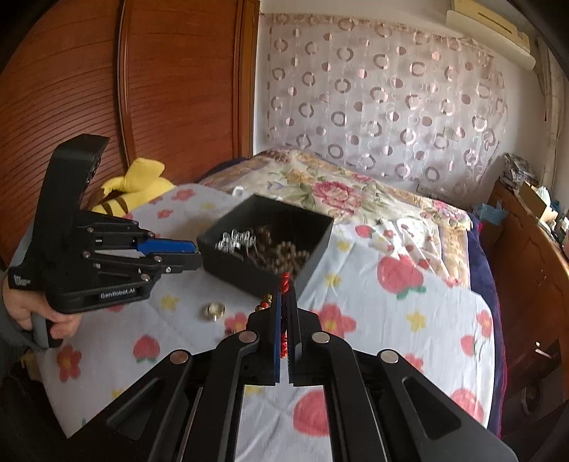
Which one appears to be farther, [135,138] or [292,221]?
[135,138]

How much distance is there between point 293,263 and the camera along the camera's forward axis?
10.45 inches

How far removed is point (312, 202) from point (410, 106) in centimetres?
138.1

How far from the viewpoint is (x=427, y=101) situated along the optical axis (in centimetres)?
123.4

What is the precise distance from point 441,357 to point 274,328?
9.27 inches

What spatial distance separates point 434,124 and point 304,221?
6.065 ft

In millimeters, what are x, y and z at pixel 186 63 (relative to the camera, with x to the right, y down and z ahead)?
(-449, -813, 685)

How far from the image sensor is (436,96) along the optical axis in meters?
1.160

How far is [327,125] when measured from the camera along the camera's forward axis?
181.4cm

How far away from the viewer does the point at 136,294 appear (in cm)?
11.7

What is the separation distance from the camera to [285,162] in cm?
121.8

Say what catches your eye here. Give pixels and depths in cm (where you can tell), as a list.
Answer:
- sheet (391, 320): 22.7 cm
- gold ring (212, 310)
- box (256, 274): 21.9 cm
- red cord (285, 281)

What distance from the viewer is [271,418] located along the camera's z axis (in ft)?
0.471

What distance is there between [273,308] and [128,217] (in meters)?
0.414

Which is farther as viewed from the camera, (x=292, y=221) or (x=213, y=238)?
(x=292, y=221)

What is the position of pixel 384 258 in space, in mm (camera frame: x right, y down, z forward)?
(154, 30, 308)

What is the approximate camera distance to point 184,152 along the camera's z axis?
0.945 meters

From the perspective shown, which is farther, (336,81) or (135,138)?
(336,81)
